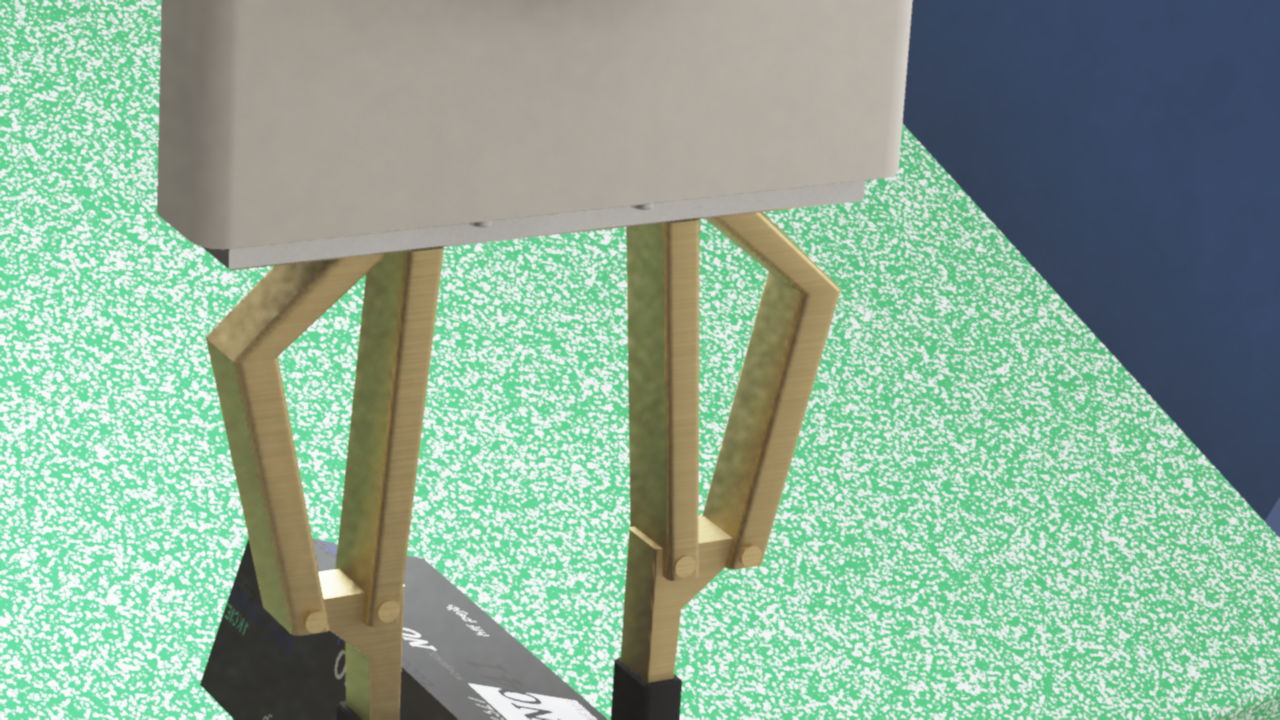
Tell me which of the surface at (135, 360) and the surface at (518, 109) sits nearer to the lens. -> the surface at (518, 109)
Estimate how far from the lens the surface at (1070, 141) is. -> 1.915 m
Estimate the camera's range to the surface at (708, 220). -> 0.864 m
Please compute the straight-line distance between the surface at (135, 360) and the surface at (1070, 141). -> 0.655 m
Is the surface at (573, 272) less than 0.8 m out from the lens? (Y/N) -> N
